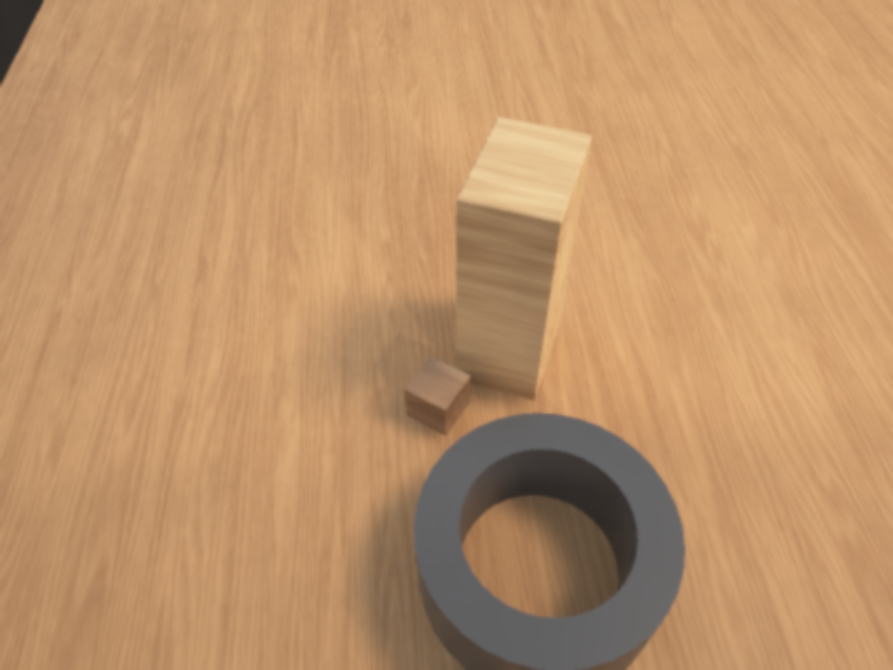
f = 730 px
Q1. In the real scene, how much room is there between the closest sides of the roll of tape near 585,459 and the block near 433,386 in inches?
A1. 1.1in

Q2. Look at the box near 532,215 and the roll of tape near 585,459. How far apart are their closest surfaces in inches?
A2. 1.5in

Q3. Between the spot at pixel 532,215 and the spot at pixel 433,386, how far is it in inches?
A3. 4.7in

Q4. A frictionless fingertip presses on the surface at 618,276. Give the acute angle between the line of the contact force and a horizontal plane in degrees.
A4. 90°

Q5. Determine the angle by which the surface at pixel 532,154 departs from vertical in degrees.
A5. 90°

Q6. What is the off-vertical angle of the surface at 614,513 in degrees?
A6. 0°

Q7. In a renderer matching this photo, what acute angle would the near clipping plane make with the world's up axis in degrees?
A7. 52°

